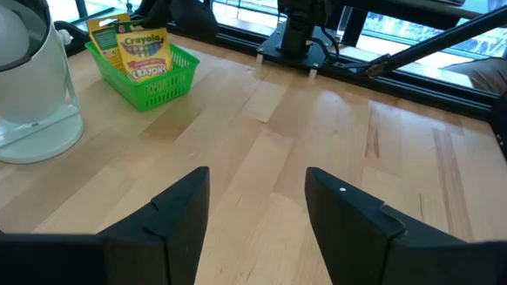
Question: how far are the fingertips from the basket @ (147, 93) (mm)?
Answer: 318 millimeters.

